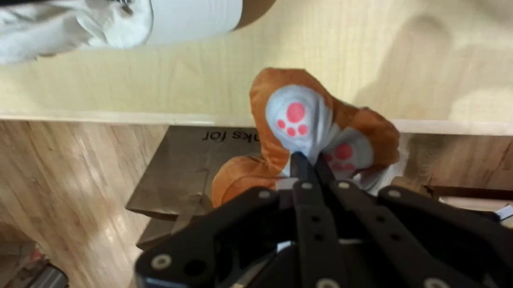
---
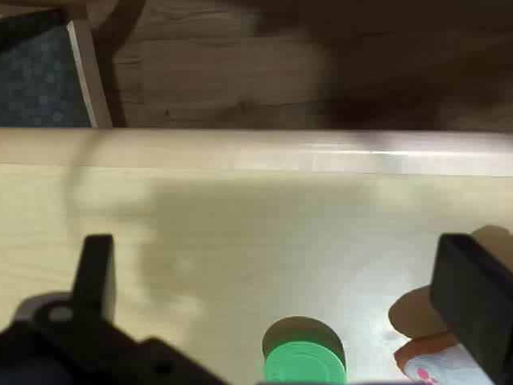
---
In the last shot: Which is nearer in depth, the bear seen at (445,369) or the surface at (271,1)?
the bear seen at (445,369)

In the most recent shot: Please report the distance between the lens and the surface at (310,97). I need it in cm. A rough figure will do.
around 128 cm

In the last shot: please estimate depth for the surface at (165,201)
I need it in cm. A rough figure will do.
around 50 cm

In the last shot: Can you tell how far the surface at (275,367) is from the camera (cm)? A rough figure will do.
around 52 cm

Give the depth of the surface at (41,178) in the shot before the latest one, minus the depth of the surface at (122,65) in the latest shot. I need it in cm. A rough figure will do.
44 cm

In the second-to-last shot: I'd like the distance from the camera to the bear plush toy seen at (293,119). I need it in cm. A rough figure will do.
around 15 cm

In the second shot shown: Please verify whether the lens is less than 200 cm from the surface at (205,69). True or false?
true

